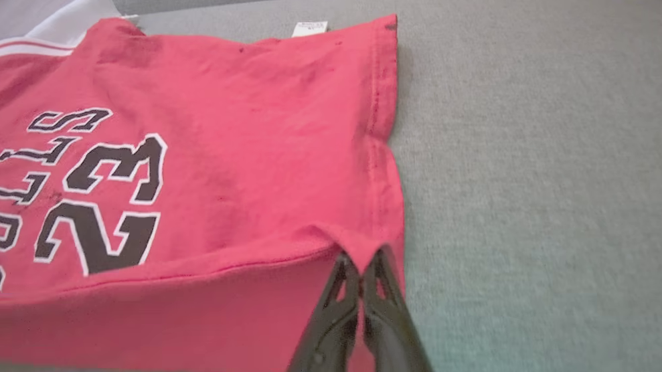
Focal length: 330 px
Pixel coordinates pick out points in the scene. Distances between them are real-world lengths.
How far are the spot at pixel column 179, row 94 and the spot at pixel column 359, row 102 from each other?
I get 12.7 cm.
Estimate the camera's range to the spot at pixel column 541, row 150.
Looks like 18.9 cm.
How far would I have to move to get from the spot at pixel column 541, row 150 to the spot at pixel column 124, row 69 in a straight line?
29.0 cm
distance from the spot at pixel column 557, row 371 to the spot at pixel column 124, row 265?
It's about 21.5 cm.
